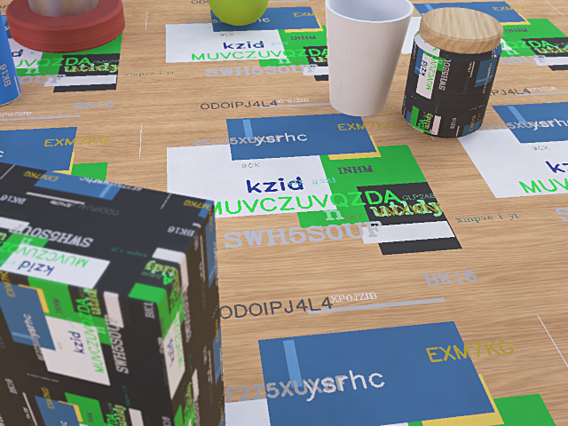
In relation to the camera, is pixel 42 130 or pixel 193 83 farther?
pixel 193 83

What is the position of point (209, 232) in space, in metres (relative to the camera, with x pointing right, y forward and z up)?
(-0.029, 0.246, -0.008)

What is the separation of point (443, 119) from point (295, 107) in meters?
0.16

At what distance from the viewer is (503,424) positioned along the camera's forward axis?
0.40 m

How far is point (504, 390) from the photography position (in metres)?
0.42

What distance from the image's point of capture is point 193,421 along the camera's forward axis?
0.27 metres

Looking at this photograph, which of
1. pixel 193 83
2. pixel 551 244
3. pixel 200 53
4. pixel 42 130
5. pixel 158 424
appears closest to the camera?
pixel 158 424

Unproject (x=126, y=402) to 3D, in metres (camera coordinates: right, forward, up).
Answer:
(-0.061, 0.244, -0.073)

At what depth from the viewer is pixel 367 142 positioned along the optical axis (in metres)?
0.64

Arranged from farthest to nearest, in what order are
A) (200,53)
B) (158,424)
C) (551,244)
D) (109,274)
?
(200,53)
(551,244)
(158,424)
(109,274)

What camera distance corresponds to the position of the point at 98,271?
0.21 meters

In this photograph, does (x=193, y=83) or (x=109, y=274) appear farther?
(x=193, y=83)

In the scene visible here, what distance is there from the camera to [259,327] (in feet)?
1.48

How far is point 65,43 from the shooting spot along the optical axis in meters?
0.76

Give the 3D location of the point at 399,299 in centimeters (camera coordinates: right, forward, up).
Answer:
(8.7, 47.7, -6.5)

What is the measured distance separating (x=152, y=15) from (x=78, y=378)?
0.72 m

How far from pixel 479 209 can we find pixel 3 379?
1.399ft

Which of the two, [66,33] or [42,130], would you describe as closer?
[42,130]

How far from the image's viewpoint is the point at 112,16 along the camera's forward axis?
78.5 cm

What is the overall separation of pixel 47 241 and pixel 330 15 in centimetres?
46.6

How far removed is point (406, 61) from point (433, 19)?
6.72 inches

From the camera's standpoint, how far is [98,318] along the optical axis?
0.21 m

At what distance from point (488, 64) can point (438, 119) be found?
7.0cm
